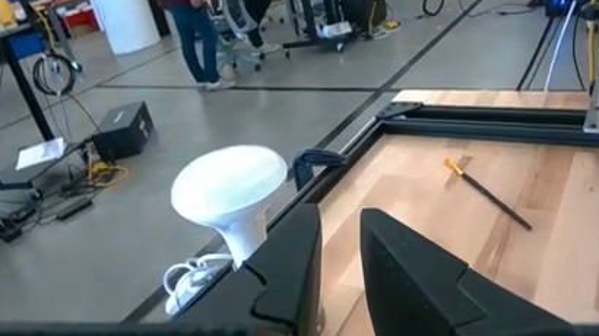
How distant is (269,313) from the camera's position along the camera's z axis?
0.06 meters

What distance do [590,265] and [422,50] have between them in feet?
11.47

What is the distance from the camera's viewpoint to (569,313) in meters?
0.39

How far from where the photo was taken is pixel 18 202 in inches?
109.80

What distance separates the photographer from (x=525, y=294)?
421 mm

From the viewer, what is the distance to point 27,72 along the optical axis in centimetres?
359.5

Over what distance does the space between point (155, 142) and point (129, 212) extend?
0.88 meters

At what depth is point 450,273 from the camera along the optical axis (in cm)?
7.3

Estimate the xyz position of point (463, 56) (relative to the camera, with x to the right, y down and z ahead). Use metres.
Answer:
(1.195, -0.815, 3.404)

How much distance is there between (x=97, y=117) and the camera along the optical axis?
3870 millimetres

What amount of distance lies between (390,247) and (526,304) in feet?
0.08

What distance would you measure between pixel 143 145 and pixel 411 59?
6.787 ft

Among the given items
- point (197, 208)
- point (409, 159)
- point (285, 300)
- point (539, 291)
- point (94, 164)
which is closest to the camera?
point (285, 300)

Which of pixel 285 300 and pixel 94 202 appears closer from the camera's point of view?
pixel 285 300

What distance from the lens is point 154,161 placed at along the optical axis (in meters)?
3.01

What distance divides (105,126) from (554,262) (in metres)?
3.14

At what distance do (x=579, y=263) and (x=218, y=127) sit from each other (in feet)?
9.73

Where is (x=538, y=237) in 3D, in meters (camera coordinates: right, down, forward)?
(0.240, 0.069, 0.479)

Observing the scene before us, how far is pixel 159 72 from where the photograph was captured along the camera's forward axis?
487.1cm

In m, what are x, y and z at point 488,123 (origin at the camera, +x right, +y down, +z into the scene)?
(0.271, -0.064, 0.675)

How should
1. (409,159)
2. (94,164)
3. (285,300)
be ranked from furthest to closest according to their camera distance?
(94,164)
(409,159)
(285,300)

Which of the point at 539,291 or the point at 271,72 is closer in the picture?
the point at 539,291

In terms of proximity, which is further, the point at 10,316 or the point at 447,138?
the point at 10,316
